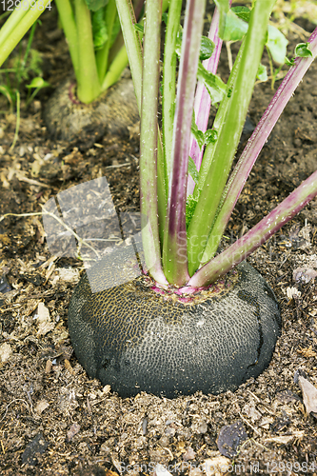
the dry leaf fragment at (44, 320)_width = 0.8 centimeters
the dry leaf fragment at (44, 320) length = 1.7 centimeters
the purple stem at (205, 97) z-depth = 30.6 centimeters
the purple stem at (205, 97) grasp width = 0.8 centimeters
